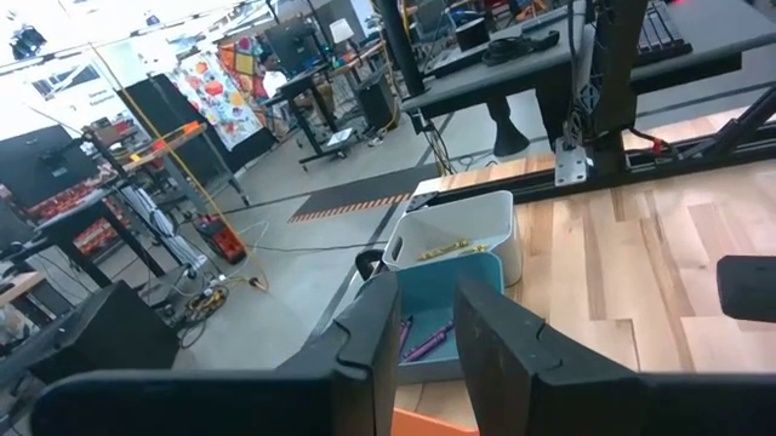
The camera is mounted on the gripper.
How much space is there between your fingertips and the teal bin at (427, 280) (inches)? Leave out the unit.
17.4
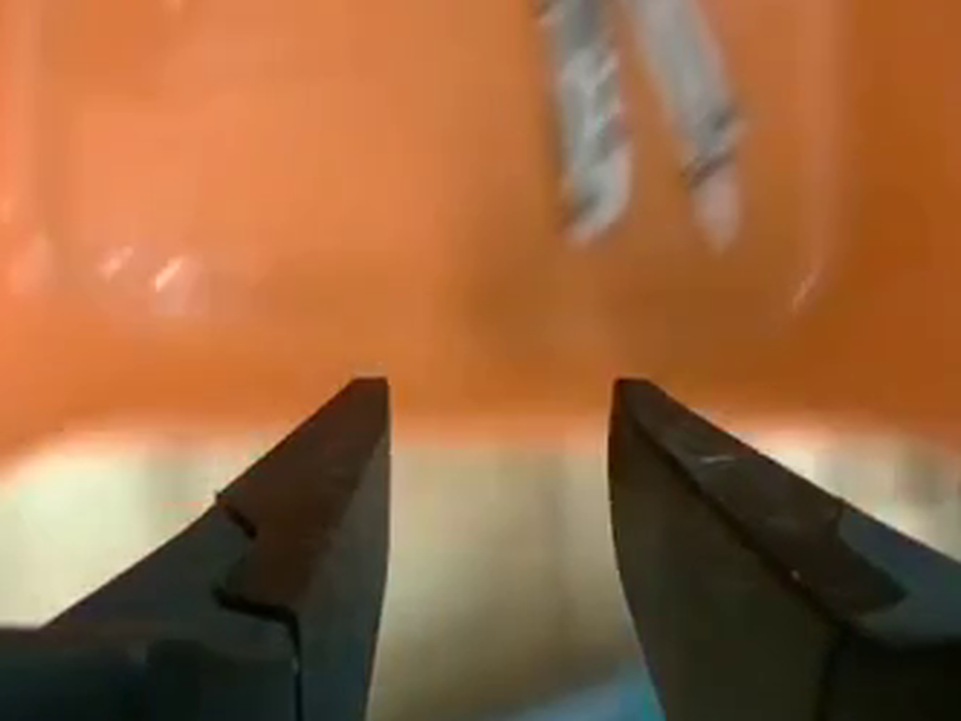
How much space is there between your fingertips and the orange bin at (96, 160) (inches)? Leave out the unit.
7.3
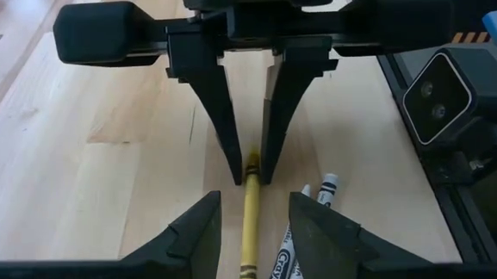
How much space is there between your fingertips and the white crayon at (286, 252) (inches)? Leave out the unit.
2.0
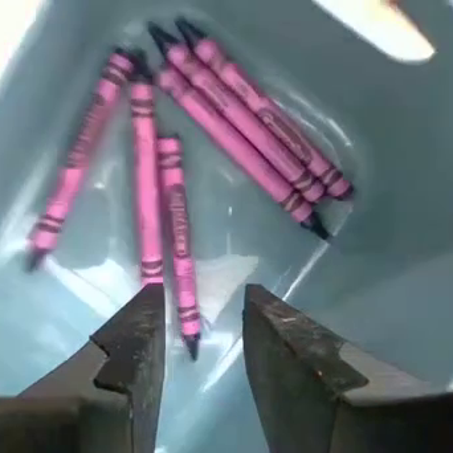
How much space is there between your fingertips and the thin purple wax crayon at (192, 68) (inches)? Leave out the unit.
3.6
